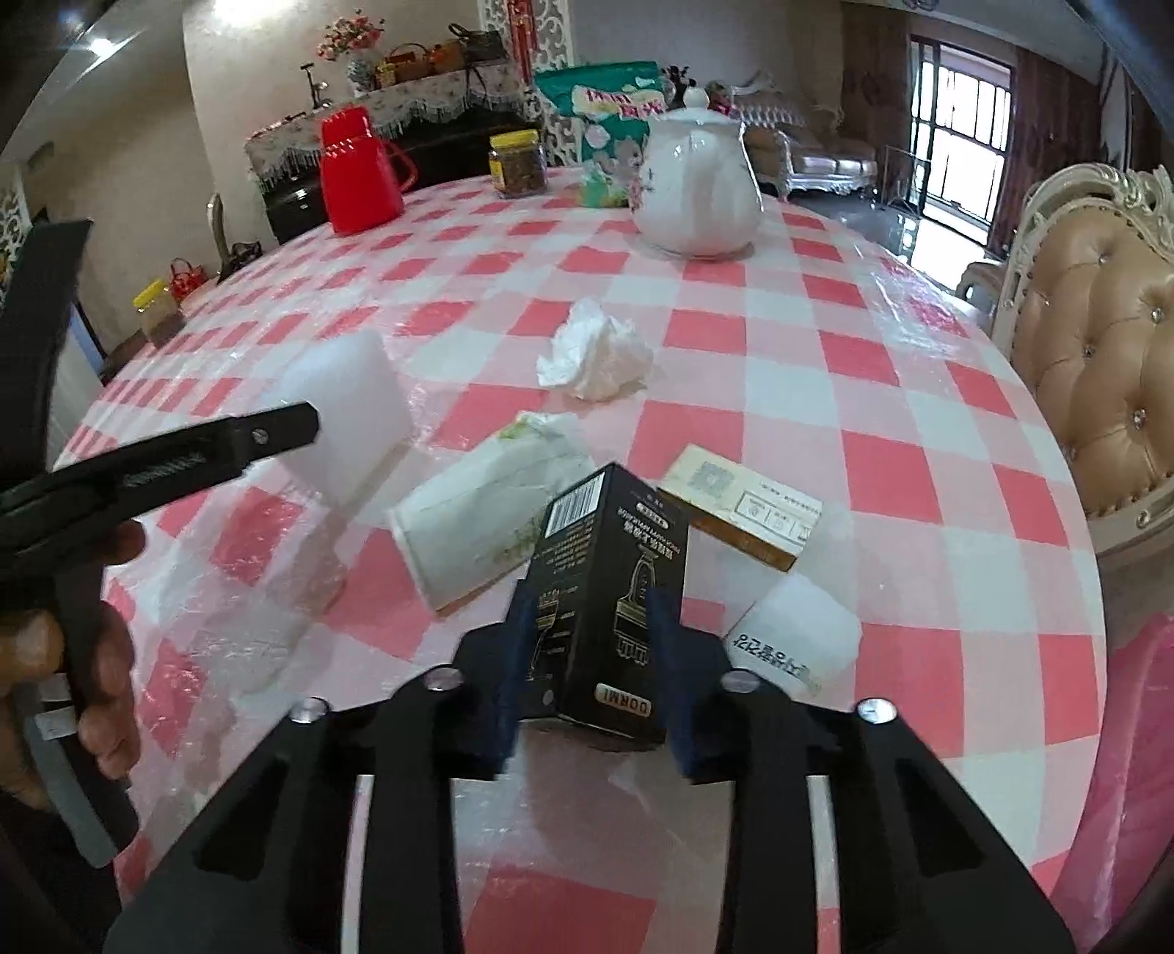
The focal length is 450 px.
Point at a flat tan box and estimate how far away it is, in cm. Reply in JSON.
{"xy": [742, 514], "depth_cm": 17.4}
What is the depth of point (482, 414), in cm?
25.4
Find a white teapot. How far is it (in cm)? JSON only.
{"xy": [694, 191], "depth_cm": 31.5}
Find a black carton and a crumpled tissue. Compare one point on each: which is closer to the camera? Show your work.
Black carton: pixel (613, 595), depth ~ 12.0 cm
Crumpled tissue: pixel (595, 353), depth ~ 21.3 cm
Compare the depths: 12.0 < 21.3
Closer to the camera: black carton
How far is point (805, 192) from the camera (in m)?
3.373
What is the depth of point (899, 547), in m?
0.172
